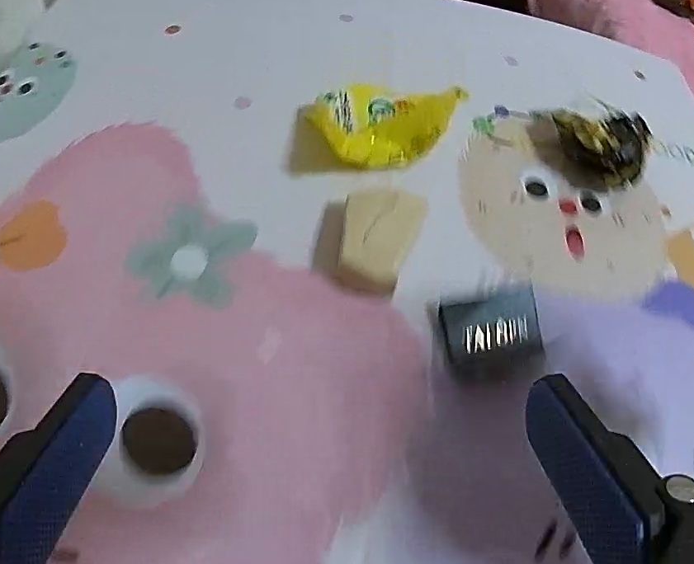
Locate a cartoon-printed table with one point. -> 235,505
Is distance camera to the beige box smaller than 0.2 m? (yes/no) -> No.
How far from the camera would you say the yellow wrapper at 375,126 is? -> About 0.315 m from the camera.
